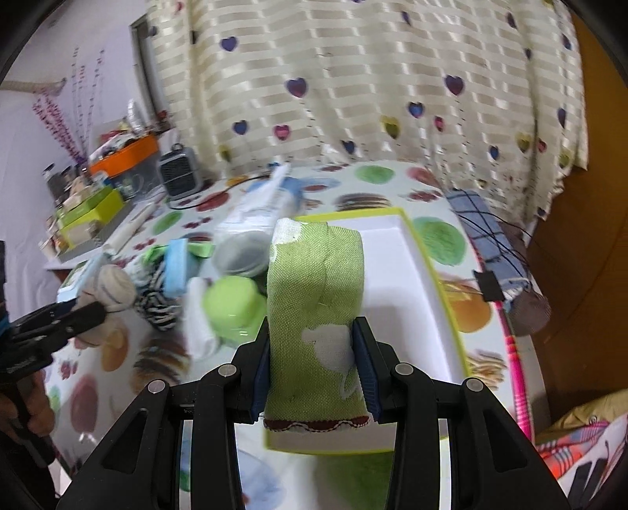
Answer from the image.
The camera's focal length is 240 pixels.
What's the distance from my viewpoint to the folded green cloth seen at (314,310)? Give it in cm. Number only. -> 10.6
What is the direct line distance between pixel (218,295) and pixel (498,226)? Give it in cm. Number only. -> 72.5
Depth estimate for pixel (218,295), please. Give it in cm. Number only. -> 20.4
